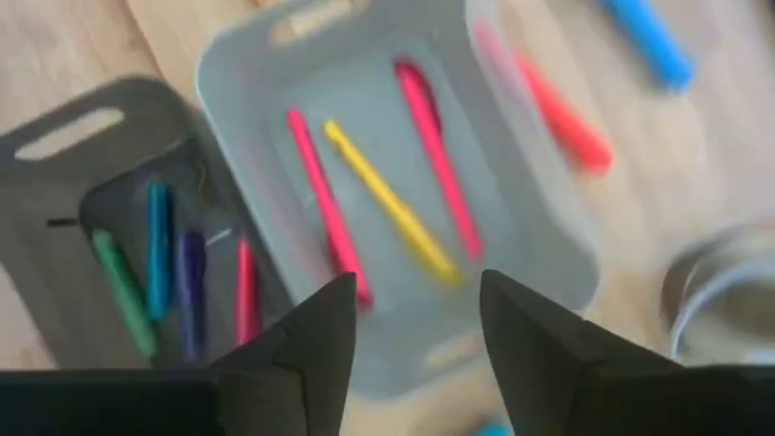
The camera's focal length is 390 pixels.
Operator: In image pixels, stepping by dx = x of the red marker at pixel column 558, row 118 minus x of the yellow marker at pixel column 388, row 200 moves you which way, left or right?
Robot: right
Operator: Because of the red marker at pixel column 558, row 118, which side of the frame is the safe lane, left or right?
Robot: left
